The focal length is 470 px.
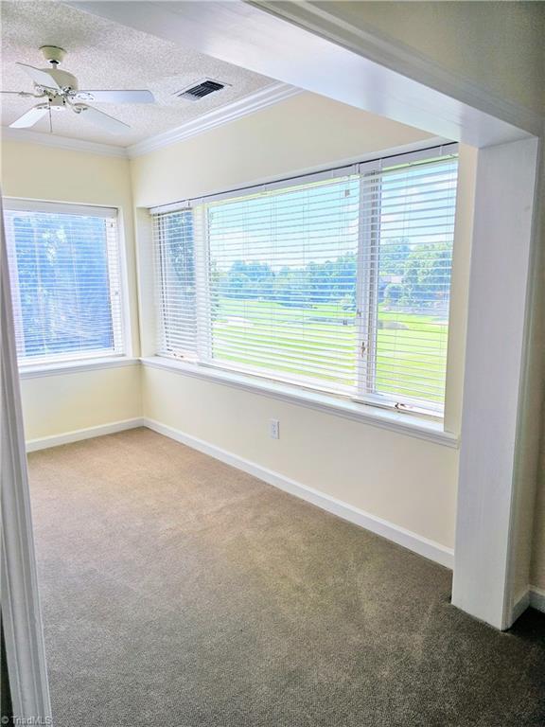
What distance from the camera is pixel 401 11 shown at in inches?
44.9

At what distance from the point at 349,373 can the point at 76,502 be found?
2046mm

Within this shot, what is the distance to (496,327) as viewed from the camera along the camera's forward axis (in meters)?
1.87

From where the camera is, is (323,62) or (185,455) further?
(185,455)

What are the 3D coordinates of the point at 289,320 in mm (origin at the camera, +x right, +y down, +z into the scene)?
(114, -297, 3252)

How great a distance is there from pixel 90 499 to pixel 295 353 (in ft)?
5.71

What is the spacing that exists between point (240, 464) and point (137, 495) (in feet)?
2.66

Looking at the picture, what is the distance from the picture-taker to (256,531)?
2797 mm

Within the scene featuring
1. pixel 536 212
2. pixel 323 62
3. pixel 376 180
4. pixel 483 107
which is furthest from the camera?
pixel 376 180

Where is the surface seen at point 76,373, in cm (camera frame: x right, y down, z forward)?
(-181, 9, 434)

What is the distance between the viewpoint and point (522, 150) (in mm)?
1735

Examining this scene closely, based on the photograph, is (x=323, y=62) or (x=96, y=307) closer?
(x=323, y=62)

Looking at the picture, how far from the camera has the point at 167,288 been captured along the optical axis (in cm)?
451

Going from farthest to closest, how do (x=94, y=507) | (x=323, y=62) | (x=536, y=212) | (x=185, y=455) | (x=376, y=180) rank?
1. (x=185, y=455)
2. (x=94, y=507)
3. (x=376, y=180)
4. (x=536, y=212)
5. (x=323, y=62)

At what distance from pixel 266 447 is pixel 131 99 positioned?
2.32 metres

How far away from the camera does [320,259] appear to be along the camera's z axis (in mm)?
2975

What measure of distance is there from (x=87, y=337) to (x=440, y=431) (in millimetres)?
3433

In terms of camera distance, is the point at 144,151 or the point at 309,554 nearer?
the point at 309,554

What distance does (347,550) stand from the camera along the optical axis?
2.59 meters

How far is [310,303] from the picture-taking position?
3.08m

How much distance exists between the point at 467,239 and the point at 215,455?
260 cm

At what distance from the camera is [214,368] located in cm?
400

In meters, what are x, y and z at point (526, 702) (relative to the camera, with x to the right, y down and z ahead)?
(0.89, 1.19, 1.65)
